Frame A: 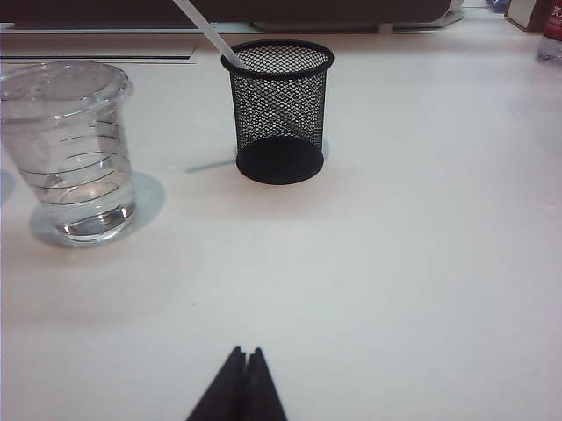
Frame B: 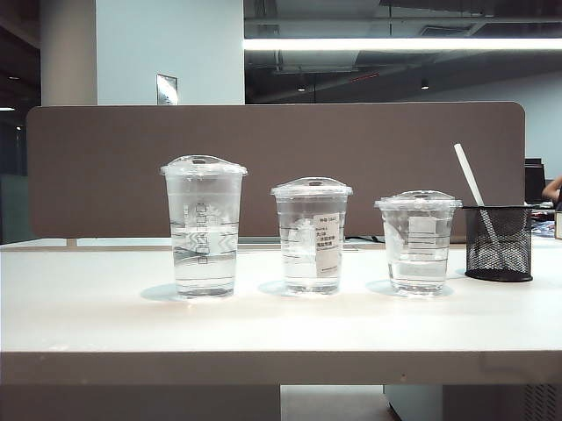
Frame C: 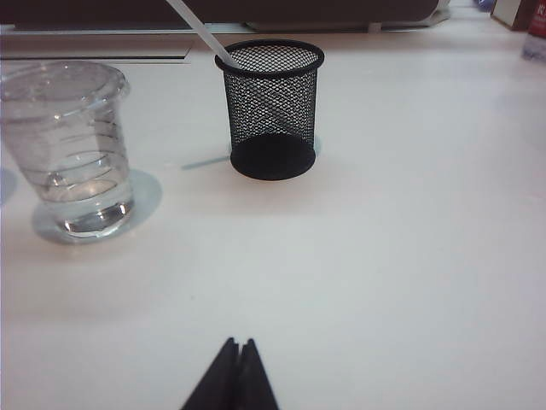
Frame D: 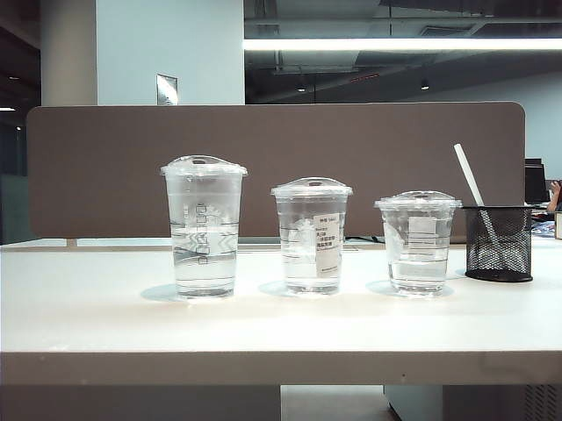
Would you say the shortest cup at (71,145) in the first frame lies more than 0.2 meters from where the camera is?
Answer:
yes
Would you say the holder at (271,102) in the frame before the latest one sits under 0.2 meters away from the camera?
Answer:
no
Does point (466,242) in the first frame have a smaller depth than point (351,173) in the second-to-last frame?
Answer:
yes
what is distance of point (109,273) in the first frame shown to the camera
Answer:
~0.273 meters
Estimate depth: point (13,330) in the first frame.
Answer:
~0.237 meters
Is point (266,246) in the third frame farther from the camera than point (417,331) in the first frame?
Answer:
yes
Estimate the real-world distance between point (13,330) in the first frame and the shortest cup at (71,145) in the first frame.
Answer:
~0.116 meters
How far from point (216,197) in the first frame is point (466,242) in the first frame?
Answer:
~0.202 meters
